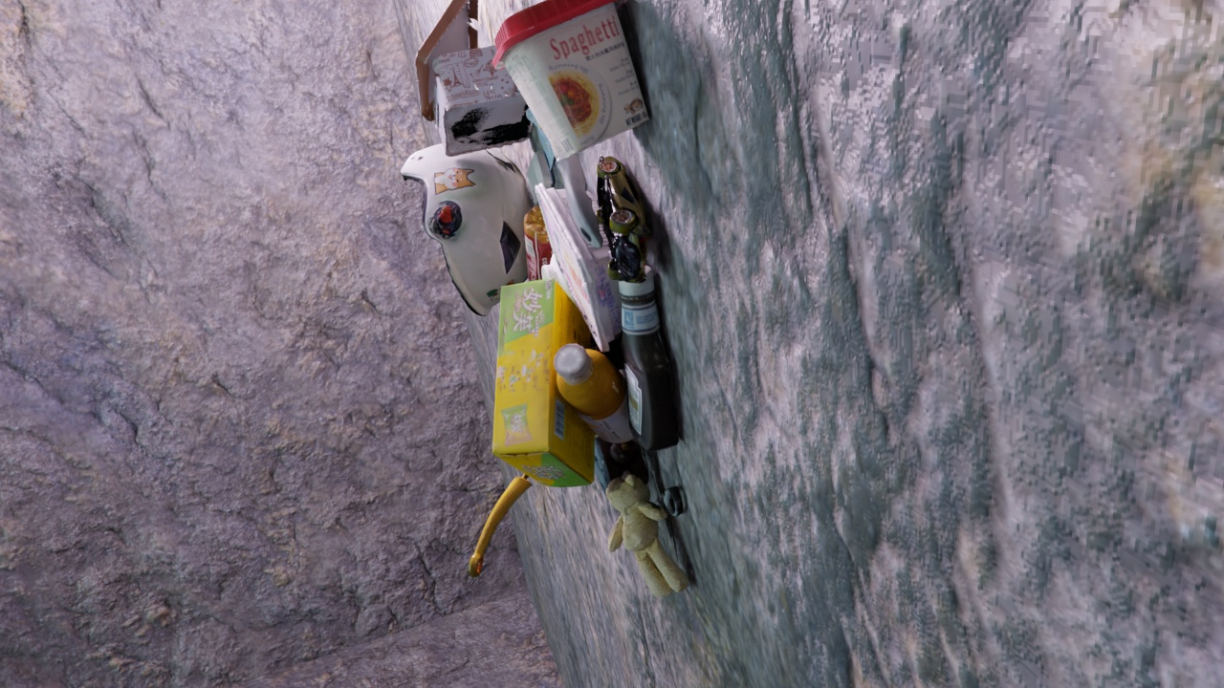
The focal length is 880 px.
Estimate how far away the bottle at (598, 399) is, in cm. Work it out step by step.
Edge pixels: (555, 353), (633, 439)
Actual span parallel to the image plane ~ 12.9 cm
Span in pixels = sqrt((633 - 555)**2 + (439 - 353)**2) = 116 px
Distance = focal length * actual span / span in pixels = 880 * 12.9 / 116 = 97.9 cm
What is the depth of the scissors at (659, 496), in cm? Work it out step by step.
Edge pixels: (646, 450), (678, 559)
Actual span parallel to the image plane ~ 13.8 cm
Span in pixels = sqrt((678 - 646)**2 + (559 - 450)**2) = 114 px
Distance = focal length * actual span / span in pixels = 880 * 13.8 / 114 = 106.5 cm
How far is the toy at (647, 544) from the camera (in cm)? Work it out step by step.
Edge pixels: (619, 477), (659, 596)
Actual span parallel to the image plane ~ 15.1 cm
Span in pixels = sqrt((659 - 619)**2 + (596 - 477)**2) = 126 px
Distance = focal length * actual span / span in pixels = 880 * 15.1 / 126 = 105.5 cm
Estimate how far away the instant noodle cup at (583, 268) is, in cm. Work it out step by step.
Edge pixels: (535, 186), (610, 349)
Actual span parallel to the image plane ~ 19.6 cm
Span in pixels = sqrt((610 - 535)**2 + (349 - 186)**2) = 179 px
Distance = focal length * actual span / span in pixels = 880 * 19.6 / 179 = 96.4 cm
